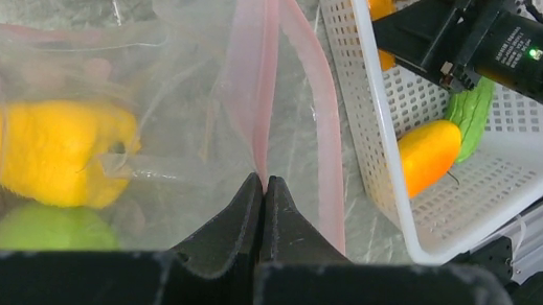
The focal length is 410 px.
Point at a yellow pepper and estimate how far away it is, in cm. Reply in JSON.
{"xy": [48, 164], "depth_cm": 24.8}
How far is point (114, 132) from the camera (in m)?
0.283
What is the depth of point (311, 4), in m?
0.404
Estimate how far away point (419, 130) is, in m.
0.444
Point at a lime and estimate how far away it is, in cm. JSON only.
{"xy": [34, 227], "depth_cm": 25.0}
